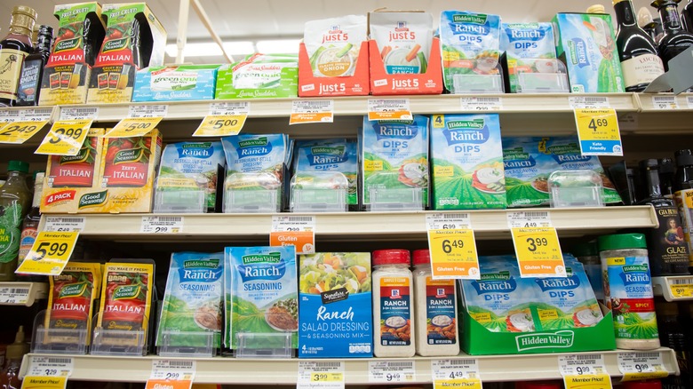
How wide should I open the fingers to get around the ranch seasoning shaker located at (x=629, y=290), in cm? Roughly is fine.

7

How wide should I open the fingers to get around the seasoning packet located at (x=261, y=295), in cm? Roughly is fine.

10

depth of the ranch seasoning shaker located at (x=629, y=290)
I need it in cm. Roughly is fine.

64

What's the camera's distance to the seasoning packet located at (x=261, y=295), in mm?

659

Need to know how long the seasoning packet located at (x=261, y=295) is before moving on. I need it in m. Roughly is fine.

0.14

